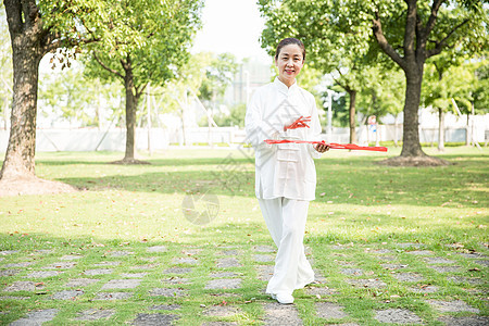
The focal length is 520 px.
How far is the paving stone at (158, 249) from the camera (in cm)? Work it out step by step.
Endpoints: (147, 249), (167, 249)
True span ~ 25.9 cm
Span in the image = 167 - 147 = 20 px
Depth = focal length * true span / span in the image = 520 * 25.9 / 20 = 673.4 cm
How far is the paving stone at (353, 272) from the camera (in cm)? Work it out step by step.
Endpoints: (341, 271), (362, 272)
True span ~ 21.7 cm
Span in the image = sqrt((362 - 341)**2 + (272 - 271)**2) = 21 px
Depth = focal length * true span / span in the image = 520 * 21.7 / 21 = 537.3 cm
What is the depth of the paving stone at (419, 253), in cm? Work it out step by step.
Endpoints: (406, 252), (432, 252)
True span ~ 30.5 cm
Span in the image = 432 - 406 = 26 px
Depth = focal length * true span / span in the image = 520 * 30.5 / 26 = 610.0 cm
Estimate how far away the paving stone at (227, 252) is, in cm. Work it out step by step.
Endpoints: (216, 252), (239, 252)
True span ~ 27.4 cm
Span in the image = 239 - 216 = 23 px
Depth = focal length * true span / span in the image = 520 * 27.4 / 23 = 619.5 cm
